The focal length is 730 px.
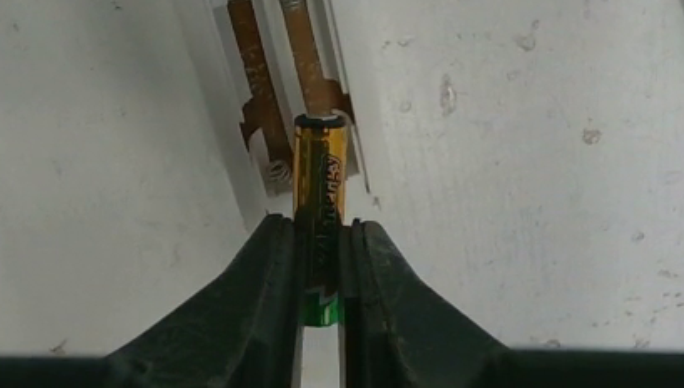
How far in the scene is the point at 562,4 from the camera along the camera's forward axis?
0.173 m

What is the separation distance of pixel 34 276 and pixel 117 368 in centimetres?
16.4

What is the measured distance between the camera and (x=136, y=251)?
0.620ft

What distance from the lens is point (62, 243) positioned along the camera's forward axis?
0.183m

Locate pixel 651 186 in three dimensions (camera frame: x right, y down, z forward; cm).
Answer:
(9.0, -0.2, 21.1)

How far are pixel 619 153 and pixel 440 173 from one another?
0.170 ft

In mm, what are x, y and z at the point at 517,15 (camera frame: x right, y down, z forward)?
(42, -43, 172)

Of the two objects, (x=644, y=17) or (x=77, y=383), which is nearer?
(x=77, y=383)

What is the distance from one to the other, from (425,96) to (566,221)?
0.063 metres

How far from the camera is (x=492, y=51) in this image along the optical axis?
0.578ft

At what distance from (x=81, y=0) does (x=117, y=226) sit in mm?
59

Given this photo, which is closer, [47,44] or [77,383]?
[77,383]

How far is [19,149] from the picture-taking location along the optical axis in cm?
16.7

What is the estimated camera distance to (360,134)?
7.18 inches

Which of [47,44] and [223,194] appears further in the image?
[223,194]

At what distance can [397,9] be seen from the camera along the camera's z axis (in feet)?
0.543

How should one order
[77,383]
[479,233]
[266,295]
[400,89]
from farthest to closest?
[479,233] > [400,89] > [266,295] > [77,383]

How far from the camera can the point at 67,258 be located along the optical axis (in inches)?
7.33

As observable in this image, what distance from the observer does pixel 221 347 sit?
81mm

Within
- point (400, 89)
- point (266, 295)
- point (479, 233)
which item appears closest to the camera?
point (266, 295)

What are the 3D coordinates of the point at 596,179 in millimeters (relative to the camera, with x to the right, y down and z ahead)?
(72, -4, 205)

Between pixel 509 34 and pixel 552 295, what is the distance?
91 millimetres
